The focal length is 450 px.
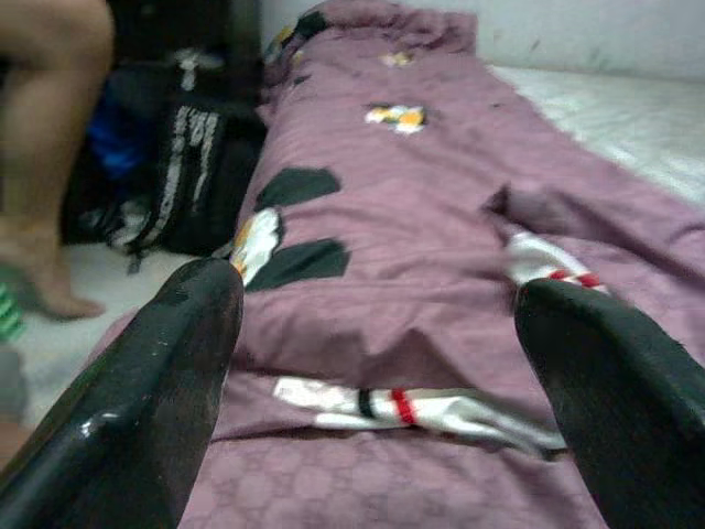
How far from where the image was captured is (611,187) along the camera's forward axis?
46.1cm

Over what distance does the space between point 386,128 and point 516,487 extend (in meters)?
0.533

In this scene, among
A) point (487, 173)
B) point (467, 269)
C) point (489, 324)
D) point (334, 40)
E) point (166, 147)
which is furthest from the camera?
point (334, 40)

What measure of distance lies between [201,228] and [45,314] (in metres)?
0.343

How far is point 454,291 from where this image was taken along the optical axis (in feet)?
0.849

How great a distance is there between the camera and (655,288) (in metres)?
0.220

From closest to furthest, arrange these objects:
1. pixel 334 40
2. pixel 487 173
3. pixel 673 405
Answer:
pixel 673 405 → pixel 487 173 → pixel 334 40

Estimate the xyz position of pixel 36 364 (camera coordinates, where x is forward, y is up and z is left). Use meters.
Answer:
(0.789, -0.178, 0.559)

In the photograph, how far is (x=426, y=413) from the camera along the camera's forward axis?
193mm

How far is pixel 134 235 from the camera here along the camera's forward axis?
1.088 meters

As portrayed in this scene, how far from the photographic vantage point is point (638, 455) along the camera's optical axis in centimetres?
6.4

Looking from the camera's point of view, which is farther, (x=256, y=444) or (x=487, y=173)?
(x=487, y=173)

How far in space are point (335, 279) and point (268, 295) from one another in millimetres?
68

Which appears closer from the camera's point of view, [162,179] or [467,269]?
[467,269]

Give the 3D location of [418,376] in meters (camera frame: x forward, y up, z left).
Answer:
(0.203, -0.051, -0.029)

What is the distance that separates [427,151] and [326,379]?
0.383 meters

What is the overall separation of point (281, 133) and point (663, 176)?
1.765 feet

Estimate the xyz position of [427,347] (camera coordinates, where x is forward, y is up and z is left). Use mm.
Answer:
(201, -38, -33)

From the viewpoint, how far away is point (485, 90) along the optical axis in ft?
2.831

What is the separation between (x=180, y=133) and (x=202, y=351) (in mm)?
997

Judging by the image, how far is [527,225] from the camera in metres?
0.270

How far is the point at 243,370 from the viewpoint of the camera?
0.224 m

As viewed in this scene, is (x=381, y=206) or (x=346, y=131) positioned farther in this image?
(x=346, y=131)
